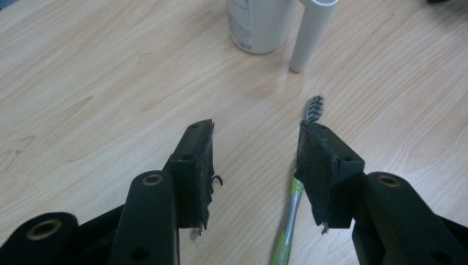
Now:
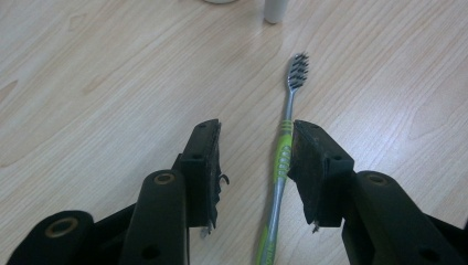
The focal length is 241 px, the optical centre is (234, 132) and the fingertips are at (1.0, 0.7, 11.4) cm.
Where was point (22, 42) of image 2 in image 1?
[101, 68]
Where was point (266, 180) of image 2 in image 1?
[285, 194]
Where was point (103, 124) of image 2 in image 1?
[154, 135]
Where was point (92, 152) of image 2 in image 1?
[142, 157]
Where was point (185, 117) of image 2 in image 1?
[222, 137]
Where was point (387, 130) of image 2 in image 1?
[387, 163]
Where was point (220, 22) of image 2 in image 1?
[255, 67]
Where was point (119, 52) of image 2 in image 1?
[174, 82]
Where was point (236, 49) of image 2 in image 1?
[266, 88]
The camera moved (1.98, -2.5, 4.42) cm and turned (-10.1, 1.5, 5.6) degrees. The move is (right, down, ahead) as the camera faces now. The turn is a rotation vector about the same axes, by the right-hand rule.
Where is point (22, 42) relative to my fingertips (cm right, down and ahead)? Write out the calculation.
Match in image 1: (101, 68)
Lens distortion: small
Without the rotation = (101, 68) rotated by (10.1, -1.5, -5.6) degrees = (76, 34)
Parallax in x = 76 − 22 = 54 px
Pixels from centre = 76 − 234 = -158 px
Depth = (focal length × move right − pixels from centre × move ahead) / parallax = (241 × 1.98 − (-158) × 4.42) / 54 = (477.18 − (-698.36)) / 54 = 1175.54 / 54 = 21.8 cm
Right of the camera ≈ -19.3 cm
Down from the camera ≈ -8.3 cm
From the fingertips = (right, down, depth) − fingertips = (-19.3, -8.3, 21.8) − (1.0, 0.7, 11.4) = (-20.3, -9.0, 10.4) cm
Is that point where the fingertips would close? no
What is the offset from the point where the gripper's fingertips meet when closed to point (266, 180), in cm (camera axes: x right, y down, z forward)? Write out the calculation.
Match in image 1: (285, 194)
Lens distortion: small
Without the rotation = (285, 194) rotated by (10.1, -1.5, -5.6) degrees = (281, 145)
Parallax in y = 145 − 180 = -35 px
Pixels from centre = 145 − 132 = 13 px
Depth = (focal length × move down − pixels from centre × move ahead) / parallax = (241 × (-2.5) − 13 × 4.42) / (-35) = (-602.5 − 57.46) / (-35) = -659.96 / (-35) = 18.9 cm
Right of the camera = (x − centre x) × depth / focal length = (266 − 234) × 18.9 / 241 = 2.5 cm
Down from the camera = (y − centre y) × depth / focal length = (180 − 132) × 18.9 / 241 = 3.8 cm
From the fingertips = (right, down, depth) − fingertips = (2.5, 3.8, 18.9) − (1.0, 0.7, 11.4) = (1.5, 3.1, 7.5) cm
Is that point where the fingertips would close? no
